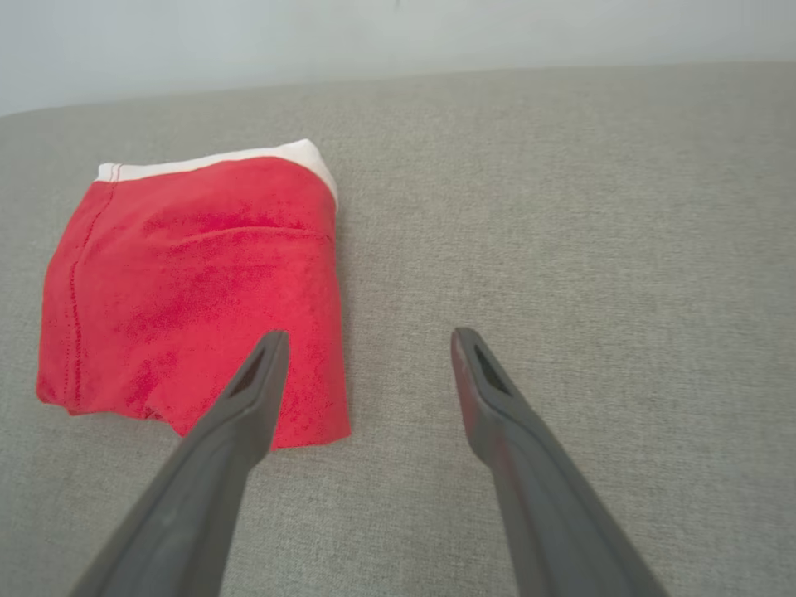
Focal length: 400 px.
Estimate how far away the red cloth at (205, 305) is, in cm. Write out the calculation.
Physical span: about 15.7 cm
Opposite edges: (43, 313), (339, 299)
Apparent span = sqrt((339 - 43)^2 + (313 - 299)^2) = 296 px
Distance from the camera = focal length * physical span / apparent span = 400 * 15.7 / 296 = 21.2 cm
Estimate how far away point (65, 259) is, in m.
0.212
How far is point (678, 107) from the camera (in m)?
0.271
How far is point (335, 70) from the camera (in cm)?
49.7
